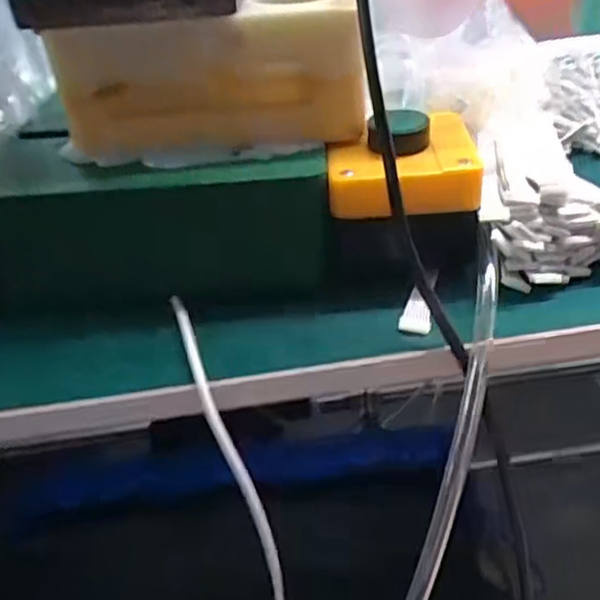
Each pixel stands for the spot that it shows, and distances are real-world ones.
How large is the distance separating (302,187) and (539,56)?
46.6 centimetres

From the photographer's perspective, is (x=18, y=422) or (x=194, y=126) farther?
(x=194, y=126)

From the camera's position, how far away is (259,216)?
0.29m

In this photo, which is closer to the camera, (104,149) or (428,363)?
(428,363)

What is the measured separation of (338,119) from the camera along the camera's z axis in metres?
0.30

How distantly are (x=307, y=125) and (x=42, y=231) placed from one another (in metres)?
0.13

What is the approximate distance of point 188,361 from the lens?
10.99 inches

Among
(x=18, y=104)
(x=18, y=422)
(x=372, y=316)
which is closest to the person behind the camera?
(x=18, y=422)

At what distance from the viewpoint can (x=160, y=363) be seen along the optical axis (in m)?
0.28

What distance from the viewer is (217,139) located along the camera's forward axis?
311 mm

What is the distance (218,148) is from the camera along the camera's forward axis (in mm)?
311

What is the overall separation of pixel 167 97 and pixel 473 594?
0.54 m

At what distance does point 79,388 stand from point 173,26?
0.522ft

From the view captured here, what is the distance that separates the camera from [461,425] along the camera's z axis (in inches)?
10.82

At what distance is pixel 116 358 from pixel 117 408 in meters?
0.03

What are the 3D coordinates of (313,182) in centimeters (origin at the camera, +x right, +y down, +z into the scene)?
(0.6, -5.0, 28.3)

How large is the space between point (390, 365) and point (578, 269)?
0.10 metres

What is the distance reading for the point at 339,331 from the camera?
289 millimetres

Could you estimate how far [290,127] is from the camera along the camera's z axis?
302 mm

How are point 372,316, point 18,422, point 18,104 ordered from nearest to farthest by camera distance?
point 18,422 → point 372,316 → point 18,104

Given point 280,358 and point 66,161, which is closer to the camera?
point 280,358

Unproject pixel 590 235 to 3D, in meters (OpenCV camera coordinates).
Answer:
(0.133, -0.030, 0.300)

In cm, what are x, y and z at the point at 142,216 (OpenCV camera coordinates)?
(-7.0, -3.7, 29.4)
